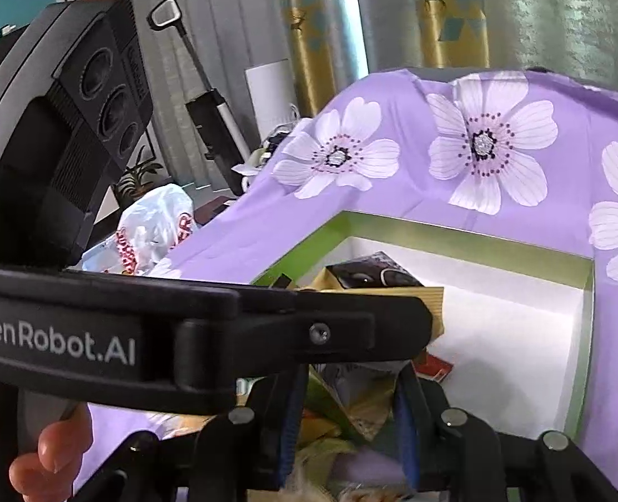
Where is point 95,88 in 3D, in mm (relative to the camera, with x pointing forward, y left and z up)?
(82, 68, 50)

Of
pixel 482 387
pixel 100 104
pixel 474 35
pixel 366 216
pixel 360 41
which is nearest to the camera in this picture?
pixel 100 104

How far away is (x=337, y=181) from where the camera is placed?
0.599m

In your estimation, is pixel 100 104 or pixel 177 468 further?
pixel 100 104

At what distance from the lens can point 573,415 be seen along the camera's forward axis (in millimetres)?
133

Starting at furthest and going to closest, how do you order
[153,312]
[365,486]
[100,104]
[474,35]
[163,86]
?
[163,86], [474,35], [365,486], [100,104], [153,312]

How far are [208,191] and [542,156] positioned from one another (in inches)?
77.68

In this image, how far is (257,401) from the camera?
0.283ft

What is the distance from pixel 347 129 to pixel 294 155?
0.385 ft

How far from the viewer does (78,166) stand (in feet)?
0.295

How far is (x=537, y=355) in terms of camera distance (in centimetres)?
23.3

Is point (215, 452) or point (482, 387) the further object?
point (482, 387)

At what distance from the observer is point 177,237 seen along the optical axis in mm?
842

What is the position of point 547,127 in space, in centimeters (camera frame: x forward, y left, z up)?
(37.1, -32.8, 18.0)

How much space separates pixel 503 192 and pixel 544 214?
75 mm

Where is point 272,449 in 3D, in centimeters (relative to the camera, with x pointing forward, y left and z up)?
(6.9, 1.0, -4.5)

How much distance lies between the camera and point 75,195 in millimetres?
94

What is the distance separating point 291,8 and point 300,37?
0.126m

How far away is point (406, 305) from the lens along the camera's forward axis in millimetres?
88

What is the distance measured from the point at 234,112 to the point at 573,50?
1.427m

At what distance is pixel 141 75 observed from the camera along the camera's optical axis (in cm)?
11.3

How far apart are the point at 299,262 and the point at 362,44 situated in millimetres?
904

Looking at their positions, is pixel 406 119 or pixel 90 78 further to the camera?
pixel 406 119
